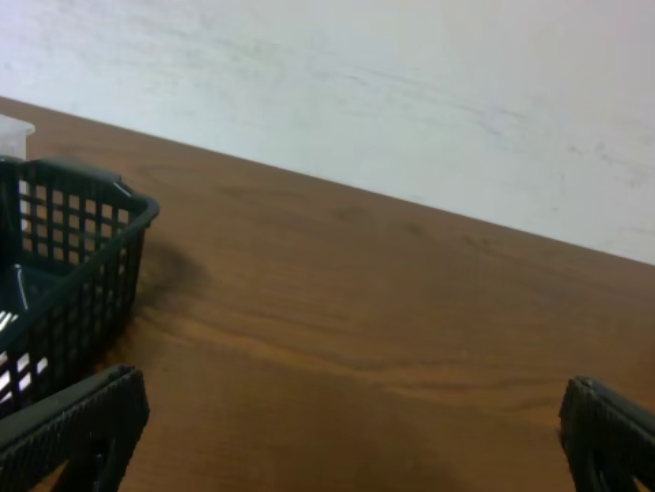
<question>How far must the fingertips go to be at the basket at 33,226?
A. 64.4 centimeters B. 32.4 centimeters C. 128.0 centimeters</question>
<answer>B</answer>
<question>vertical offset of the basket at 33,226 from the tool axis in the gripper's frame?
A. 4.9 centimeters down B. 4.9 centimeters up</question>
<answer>A</answer>
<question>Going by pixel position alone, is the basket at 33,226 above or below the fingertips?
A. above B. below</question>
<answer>A</answer>
